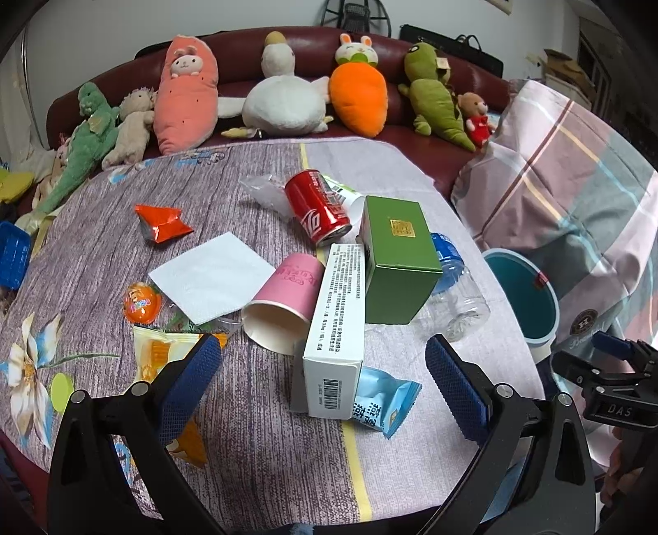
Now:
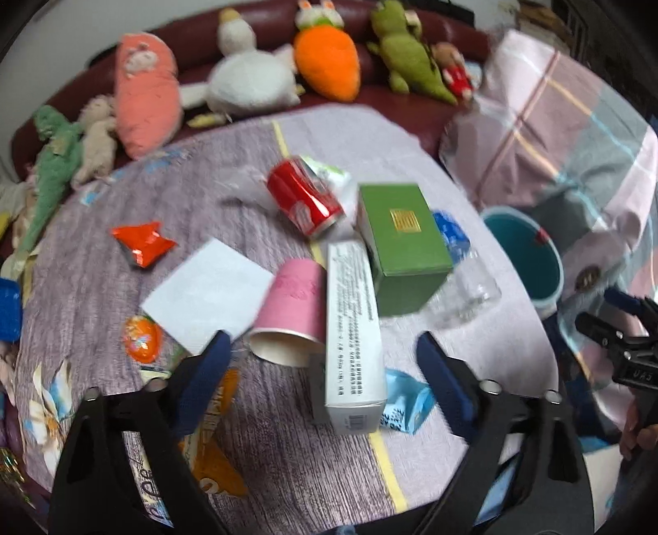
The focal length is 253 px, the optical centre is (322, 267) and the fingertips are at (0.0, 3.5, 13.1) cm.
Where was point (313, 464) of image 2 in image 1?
[281, 451]
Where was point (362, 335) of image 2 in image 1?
[348, 308]
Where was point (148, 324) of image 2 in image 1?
[150, 291]
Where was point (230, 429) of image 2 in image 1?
[205, 401]
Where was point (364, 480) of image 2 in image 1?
[330, 478]
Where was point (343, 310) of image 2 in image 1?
[334, 288]
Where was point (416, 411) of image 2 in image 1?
[394, 408]
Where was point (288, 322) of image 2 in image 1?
[282, 299]
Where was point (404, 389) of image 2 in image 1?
[384, 389]
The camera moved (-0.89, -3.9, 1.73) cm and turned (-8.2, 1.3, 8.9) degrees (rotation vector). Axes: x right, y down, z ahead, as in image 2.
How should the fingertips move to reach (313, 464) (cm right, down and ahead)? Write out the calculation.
Match in image 1: (281, 451)
Lens distortion: too large to triangulate
Depth by eye ≈ 17.2 cm
Right of the camera ≈ -0.8 cm
Down from the camera ≈ 17.1 cm
From the fingertips = (right, down, depth) − fingertips = (-0.8, 17.1, 17.2) − (0.0, 3.5, 13.1) = (-0.8, 13.6, 4.1) cm
Between the fingers? no
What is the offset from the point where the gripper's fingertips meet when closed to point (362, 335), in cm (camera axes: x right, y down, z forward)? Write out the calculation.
Match in image 1: (348, 308)
Lens distortion: small
Corrected for the turn = (348, 308) rotated by (8.2, -1.3, -8.9) degrees = (345, 268)
Parallax in y = 268 − 335 = -67 px
Pixels from centre = 268 − 267 = 1 px
Depth = (focal length × move down − pixels from centre × move ahead) / parallax = (253 × (-3.9) − 1 × 1.73) / (-67) = (-986.7 − 1.73) / (-67) = -988.43 / (-67) = 14.8 cm
Right of the camera ≈ 2.5 cm
Down from the camera ≈ 4.1 cm
From the fingertips = (right, down, depth) − fingertips = (2.5, 4.1, 14.8) − (0.0, 3.5, 13.1) = (2.5, 0.6, 1.7) cm
Between the fingers? maybe
